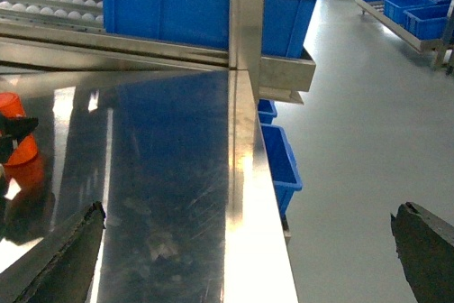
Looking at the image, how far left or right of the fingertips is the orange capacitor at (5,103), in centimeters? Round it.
left 26 centimeters

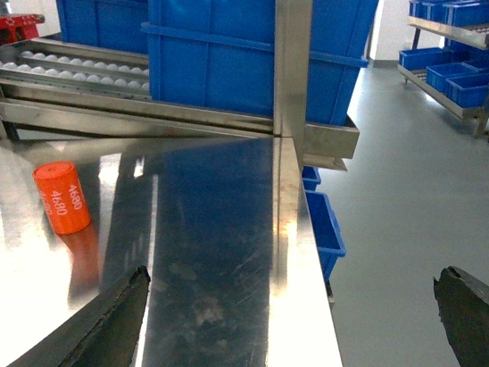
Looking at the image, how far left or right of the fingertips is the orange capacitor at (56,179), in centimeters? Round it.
left 25 centimeters

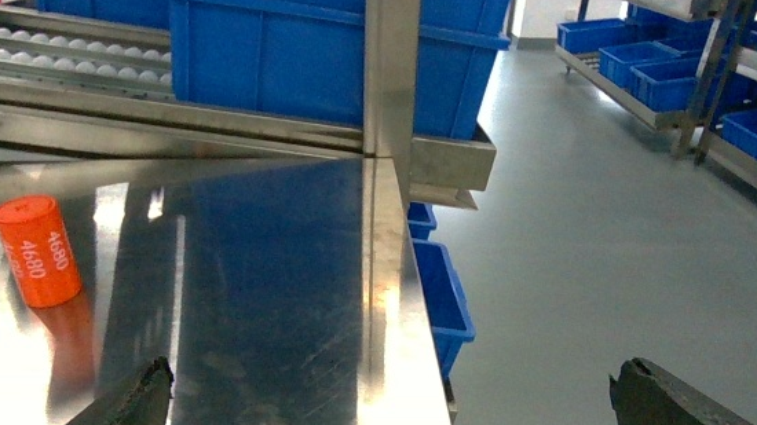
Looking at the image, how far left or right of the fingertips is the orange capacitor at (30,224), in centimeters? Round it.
left 25 centimeters

